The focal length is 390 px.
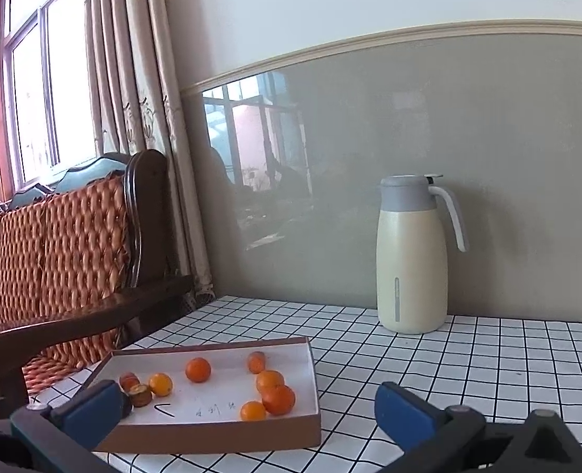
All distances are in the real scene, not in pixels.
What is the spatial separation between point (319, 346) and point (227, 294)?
1.457ft

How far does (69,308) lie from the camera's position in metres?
0.995

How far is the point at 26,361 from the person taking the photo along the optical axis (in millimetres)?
563

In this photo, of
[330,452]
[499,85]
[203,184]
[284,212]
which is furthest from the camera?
[203,184]

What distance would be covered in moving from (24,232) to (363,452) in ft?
4.591

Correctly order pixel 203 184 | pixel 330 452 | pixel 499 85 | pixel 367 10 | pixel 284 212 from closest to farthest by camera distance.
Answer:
pixel 330 452 < pixel 499 85 < pixel 367 10 < pixel 284 212 < pixel 203 184

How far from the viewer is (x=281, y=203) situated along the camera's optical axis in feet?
2.997

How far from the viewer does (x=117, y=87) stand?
3.244 ft

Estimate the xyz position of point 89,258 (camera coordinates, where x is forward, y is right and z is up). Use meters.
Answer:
(0.966, -0.543, -0.047)

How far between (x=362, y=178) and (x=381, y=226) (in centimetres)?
16.1

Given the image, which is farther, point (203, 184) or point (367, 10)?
point (203, 184)

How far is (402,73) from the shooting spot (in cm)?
72.2

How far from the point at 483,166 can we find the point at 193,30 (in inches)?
31.79

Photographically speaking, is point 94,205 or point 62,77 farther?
point 62,77

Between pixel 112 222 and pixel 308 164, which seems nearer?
pixel 308 164

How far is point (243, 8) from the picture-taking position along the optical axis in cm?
87.7

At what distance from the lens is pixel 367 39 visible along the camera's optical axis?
0.741 meters

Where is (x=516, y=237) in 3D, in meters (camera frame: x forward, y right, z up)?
(0.669, 0.435, 0.012)

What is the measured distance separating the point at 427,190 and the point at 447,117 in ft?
0.607

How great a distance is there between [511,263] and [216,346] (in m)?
0.572

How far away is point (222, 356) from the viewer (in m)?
0.592

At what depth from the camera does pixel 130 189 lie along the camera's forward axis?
2.968 ft

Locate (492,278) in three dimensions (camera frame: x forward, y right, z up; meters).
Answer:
(0.702, 0.401, -0.070)
